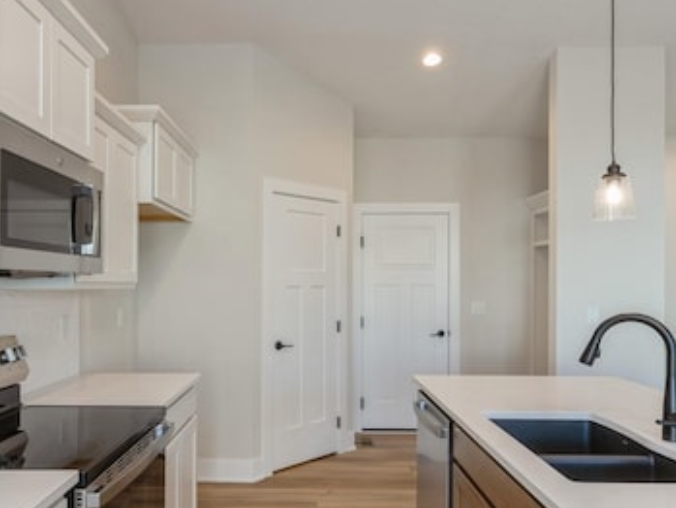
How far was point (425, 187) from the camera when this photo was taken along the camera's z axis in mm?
5460

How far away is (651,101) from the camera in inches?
153

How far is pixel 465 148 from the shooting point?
549 centimetres

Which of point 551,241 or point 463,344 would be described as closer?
point 551,241

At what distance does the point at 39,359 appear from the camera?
244 cm

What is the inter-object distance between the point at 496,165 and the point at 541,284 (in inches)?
45.3

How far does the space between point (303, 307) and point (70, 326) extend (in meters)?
1.88

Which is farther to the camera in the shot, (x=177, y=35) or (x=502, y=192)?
(x=502, y=192)

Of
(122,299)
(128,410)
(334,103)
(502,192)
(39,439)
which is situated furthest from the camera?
(502,192)

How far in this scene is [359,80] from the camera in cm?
445

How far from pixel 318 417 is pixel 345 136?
88.3 inches

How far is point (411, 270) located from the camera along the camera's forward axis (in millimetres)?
5382

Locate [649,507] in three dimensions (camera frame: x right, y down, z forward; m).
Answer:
(0.63, 0.52, 1.20)

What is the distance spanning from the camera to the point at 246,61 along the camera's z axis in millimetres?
4002

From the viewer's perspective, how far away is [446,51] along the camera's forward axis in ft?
13.4

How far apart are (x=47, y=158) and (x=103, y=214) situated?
2.14ft

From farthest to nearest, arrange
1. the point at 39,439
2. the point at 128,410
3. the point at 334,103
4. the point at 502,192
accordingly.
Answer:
the point at 502,192 → the point at 334,103 → the point at 128,410 → the point at 39,439

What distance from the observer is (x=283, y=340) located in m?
4.16

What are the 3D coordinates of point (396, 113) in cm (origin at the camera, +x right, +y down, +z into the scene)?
(47, -117, 497)

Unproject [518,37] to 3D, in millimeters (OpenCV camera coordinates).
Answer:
(1159, -1394, 3913)

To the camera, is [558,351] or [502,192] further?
[502,192]

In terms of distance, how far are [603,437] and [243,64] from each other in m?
3.16

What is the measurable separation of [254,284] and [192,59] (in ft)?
5.24
